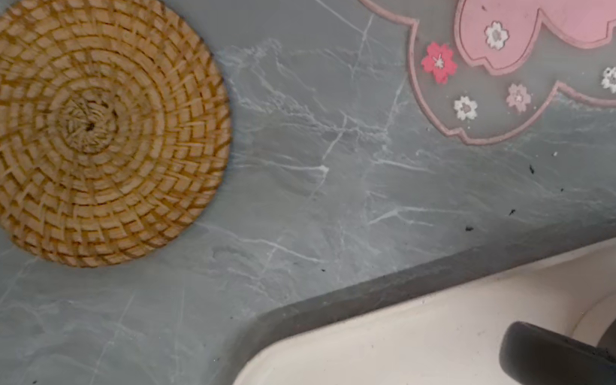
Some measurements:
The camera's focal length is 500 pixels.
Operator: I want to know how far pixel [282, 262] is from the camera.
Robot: About 22 centimetres.
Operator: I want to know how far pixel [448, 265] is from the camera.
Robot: About 21 centimetres.
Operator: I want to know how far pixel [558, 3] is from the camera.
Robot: About 21 centimetres.
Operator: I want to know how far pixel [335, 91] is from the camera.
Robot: About 22 centimetres.
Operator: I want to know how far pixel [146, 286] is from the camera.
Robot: About 23 centimetres.
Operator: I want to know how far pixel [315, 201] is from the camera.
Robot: About 22 centimetres.
